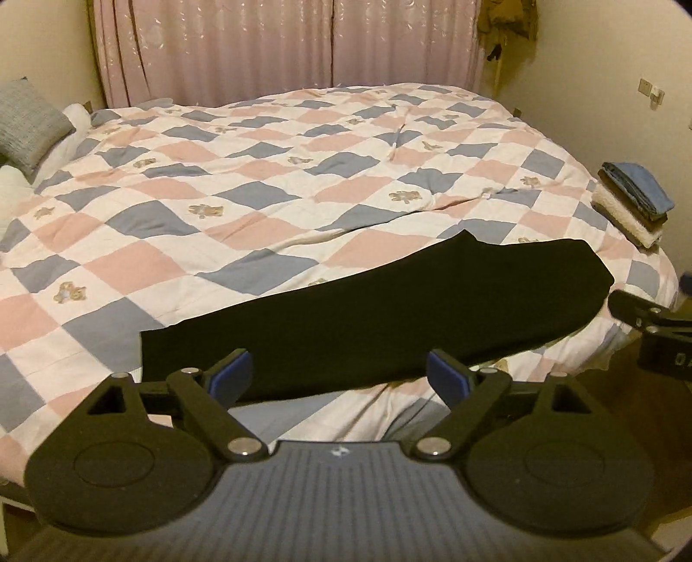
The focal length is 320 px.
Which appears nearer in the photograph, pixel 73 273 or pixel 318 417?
pixel 318 417

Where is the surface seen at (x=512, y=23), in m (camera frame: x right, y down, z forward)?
(1.147, -1.695, 1.432)

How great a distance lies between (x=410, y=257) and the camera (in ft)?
1.889

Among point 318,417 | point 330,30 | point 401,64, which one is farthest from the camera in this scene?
point 401,64

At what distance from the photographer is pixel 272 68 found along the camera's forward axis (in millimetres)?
1665

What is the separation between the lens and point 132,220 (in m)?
0.582

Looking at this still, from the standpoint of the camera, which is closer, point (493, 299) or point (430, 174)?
point (493, 299)

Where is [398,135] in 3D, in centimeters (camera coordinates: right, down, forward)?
(19.2, -47.3, 100.8)

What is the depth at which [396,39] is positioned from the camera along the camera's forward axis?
1.677m

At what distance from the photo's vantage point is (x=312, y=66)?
1.718 m

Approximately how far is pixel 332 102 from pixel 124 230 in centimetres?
100.6

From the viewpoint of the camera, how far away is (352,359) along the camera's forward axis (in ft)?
1.444

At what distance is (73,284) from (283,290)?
40.6cm

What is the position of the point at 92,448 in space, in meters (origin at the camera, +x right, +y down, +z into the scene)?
(-0.054, 0.038, 0.047)

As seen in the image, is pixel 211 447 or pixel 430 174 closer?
pixel 211 447

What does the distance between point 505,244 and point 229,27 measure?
1884 millimetres

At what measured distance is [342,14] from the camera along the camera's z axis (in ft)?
4.910

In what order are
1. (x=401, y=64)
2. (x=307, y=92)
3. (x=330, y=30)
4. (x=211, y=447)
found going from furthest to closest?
1. (x=401, y=64)
2. (x=330, y=30)
3. (x=307, y=92)
4. (x=211, y=447)

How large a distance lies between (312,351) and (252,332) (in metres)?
0.097

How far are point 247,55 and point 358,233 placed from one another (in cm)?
164.5

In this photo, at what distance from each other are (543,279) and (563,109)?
193.9 centimetres

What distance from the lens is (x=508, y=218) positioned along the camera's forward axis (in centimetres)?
71.2

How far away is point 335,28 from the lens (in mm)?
1560
